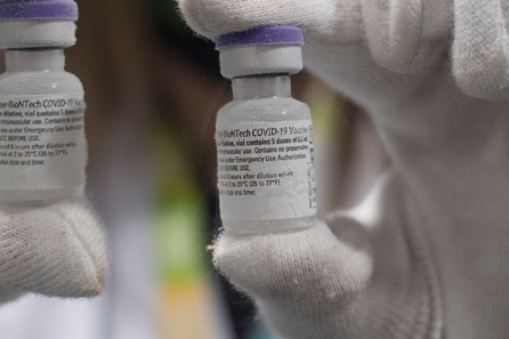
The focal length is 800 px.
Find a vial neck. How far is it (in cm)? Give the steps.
Location: (34, 59)
Edges: (6, 59), (64, 59)
Apparent size = 64 - 6 = 58 px
Physical size ≈ 1.0 cm
Distance = focal length * physical size / apparent size = 800 * 1.0 / 58 = 13.8 cm
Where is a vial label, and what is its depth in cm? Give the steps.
Location: (266, 170)
Edges: (218, 186), (313, 154)
Apparent size = sqrt((313 - 218)^2 + (186 - 154)^2) = 100 px
Physical size ≈ 1.7 cm
Distance = focal length * physical size / apparent size = 800 * 1.7 / 100 = 13.6 cm
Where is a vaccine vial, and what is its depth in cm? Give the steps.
Location: (264, 136)
Edges: (259, 29), (268, 232)
Apparent size = sqrt((268 - 259)^2 + (232 - 29)^2) = 203 px
Physical size ≈ 3.4 cm
Distance = focal length * physical size / apparent size = 800 * 3.4 / 203 = 13.4 cm
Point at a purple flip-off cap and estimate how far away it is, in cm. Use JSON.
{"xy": [35, 10], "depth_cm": 13.6}
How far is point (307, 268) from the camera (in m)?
0.136
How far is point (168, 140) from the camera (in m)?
0.199
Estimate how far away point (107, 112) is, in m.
0.204
